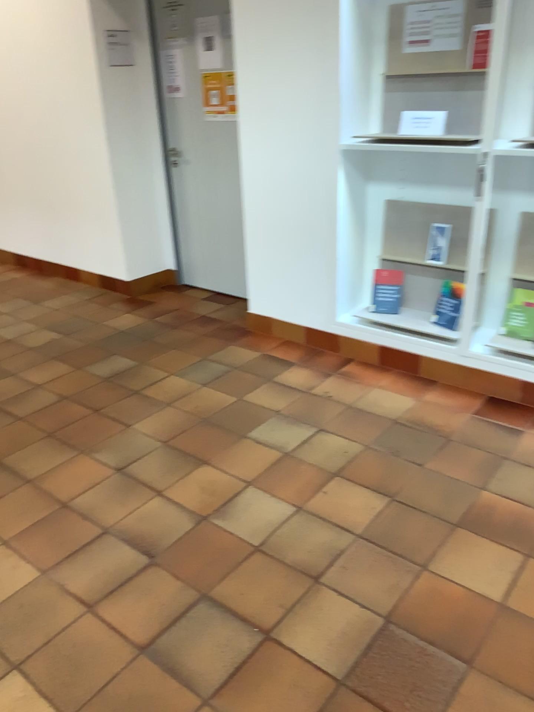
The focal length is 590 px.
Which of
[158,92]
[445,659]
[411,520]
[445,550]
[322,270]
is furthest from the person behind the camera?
[158,92]

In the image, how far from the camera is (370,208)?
335cm

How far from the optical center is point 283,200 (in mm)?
3248

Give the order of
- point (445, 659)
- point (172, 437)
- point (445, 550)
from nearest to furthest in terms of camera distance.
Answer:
point (445, 659) → point (445, 550) → point (172, 437)

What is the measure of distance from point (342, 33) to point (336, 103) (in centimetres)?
34

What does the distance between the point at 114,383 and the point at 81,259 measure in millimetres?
1752

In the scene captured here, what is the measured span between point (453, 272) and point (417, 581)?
1815mm

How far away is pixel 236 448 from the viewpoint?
2.61 m

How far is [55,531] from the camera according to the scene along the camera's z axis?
84.4 inches

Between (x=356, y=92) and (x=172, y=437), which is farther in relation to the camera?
(x=356, y=92)

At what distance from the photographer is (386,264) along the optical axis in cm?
339

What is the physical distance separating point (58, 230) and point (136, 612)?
3.52 metres

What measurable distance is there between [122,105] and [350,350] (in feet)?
7.99

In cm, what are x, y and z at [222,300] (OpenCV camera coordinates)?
(-32, -35, 434)

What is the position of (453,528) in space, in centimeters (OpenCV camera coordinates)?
(67, 64, 210)

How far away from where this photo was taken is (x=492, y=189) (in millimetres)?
2834

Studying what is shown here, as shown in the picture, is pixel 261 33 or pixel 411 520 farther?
pixel 261 33

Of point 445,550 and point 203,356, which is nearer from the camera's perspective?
point 445,550

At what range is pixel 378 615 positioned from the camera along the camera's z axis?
1764 millimetres

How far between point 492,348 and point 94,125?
2.95 meters

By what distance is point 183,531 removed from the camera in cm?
212

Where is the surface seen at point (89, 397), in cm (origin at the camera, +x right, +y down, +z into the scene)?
(-92, 26, 307)

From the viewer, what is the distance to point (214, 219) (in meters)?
4.18
